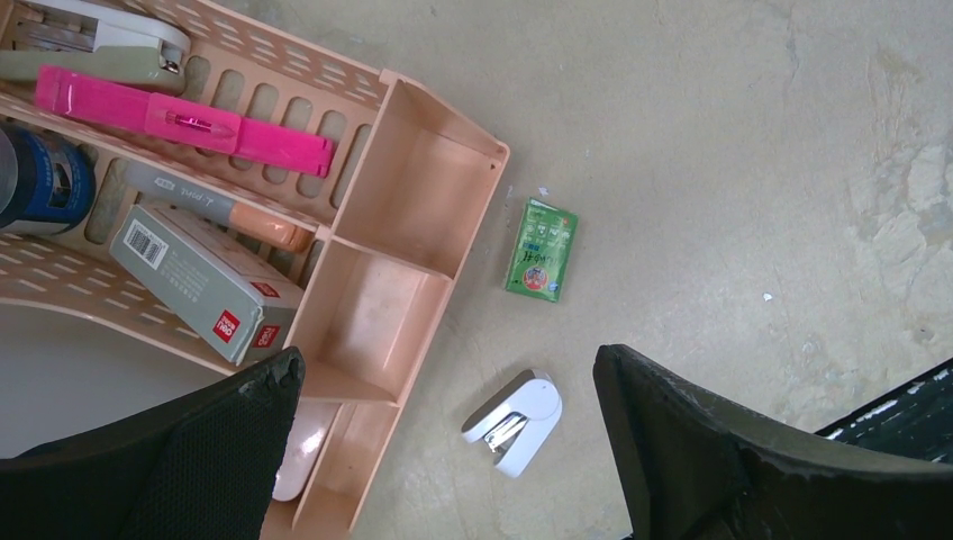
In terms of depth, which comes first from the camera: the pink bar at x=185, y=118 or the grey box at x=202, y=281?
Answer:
The grey box.
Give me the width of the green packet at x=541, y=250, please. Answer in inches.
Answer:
Roughly 1.3 inches.
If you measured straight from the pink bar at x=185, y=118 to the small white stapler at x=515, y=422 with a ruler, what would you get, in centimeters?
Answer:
Roughly 26.7 centimeters.
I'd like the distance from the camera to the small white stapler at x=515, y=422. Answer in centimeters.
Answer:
Roughly 29.8 centimeters.
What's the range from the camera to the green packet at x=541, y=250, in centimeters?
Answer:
Roughly 29.8 centimeters.
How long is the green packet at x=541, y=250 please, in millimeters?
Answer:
Roughly 56 millimeters.
